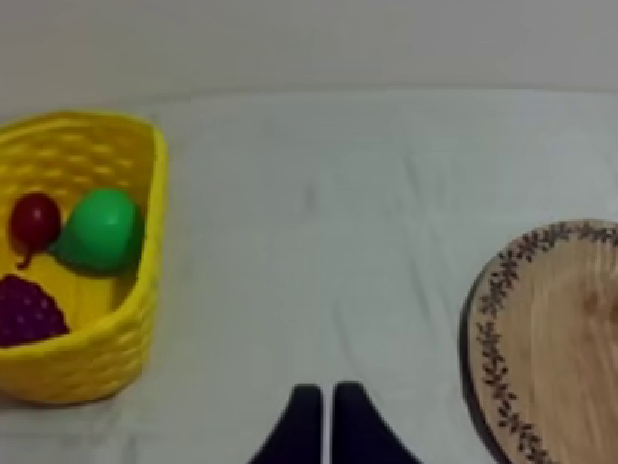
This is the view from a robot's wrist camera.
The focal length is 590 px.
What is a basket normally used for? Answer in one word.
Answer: Storage
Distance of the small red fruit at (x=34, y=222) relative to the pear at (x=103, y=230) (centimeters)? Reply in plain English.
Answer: About 7.8 cm, straight-line.
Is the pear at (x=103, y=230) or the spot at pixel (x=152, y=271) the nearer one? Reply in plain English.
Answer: Closer: the spot at pixel (x=152, y=271)
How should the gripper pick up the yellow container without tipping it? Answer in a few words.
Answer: Grip its rim and keep it level
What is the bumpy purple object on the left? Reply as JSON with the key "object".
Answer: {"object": "bunch of grapes"}
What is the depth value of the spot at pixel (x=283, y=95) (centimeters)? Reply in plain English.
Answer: 64.9 cm or so.
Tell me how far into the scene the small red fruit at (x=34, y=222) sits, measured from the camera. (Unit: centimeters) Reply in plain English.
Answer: Somewhere near 46.5 cm.
